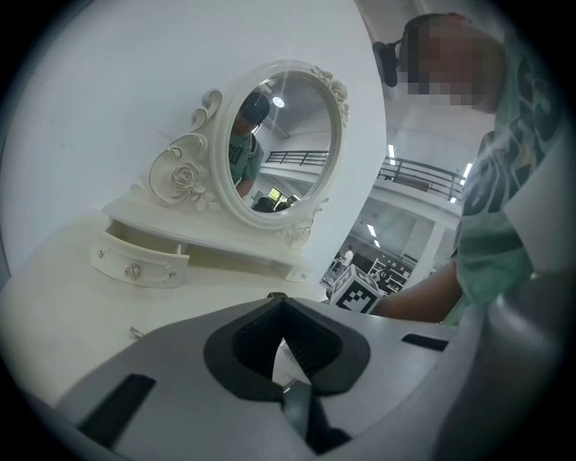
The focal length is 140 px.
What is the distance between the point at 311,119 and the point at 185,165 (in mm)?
467

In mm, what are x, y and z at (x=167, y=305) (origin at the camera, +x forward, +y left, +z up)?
(164, 195, -124)

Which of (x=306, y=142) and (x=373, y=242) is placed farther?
(x=373, y=242)

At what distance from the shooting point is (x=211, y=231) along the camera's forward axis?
13.84 inches

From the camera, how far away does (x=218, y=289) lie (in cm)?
27.8

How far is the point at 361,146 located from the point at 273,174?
0.591m

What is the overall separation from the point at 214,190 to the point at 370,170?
1.012 metres

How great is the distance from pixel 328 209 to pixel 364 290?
54.7 centimetres

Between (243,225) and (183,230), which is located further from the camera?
(243,225)

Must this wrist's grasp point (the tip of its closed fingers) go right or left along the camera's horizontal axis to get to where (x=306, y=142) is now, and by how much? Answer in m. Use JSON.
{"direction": "right", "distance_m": 0.070}

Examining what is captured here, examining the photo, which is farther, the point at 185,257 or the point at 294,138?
the point at 294,138

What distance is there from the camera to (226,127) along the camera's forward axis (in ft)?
0.871

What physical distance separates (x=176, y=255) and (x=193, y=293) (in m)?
0.088

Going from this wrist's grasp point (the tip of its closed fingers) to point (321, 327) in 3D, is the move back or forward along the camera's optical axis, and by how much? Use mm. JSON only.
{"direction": "back", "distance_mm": 45}

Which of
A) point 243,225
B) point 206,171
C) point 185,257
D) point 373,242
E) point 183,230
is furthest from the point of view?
point 373,242

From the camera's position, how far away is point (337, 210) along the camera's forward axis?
0.747m

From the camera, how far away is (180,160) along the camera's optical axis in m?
0.246

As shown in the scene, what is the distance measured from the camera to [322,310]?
3.26 inches

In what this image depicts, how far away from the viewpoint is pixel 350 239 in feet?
15.542

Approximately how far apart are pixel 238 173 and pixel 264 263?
35.7cm

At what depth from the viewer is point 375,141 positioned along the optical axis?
0.755 m

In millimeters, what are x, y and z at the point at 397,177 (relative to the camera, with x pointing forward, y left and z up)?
(2630, -2675, 1276)

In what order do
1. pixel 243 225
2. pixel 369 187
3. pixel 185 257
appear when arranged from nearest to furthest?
pixel 185 257 → pixel 243 225 → pixel 369 187

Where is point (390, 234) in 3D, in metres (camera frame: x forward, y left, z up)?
(3.576, -3.169, -0.123)

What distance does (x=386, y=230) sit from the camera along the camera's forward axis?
3.609 metres

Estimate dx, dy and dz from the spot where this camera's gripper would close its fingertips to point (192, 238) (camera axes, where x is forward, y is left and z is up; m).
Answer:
(0.129, 0.195, 0.038)

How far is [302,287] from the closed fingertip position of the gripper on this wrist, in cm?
48.8
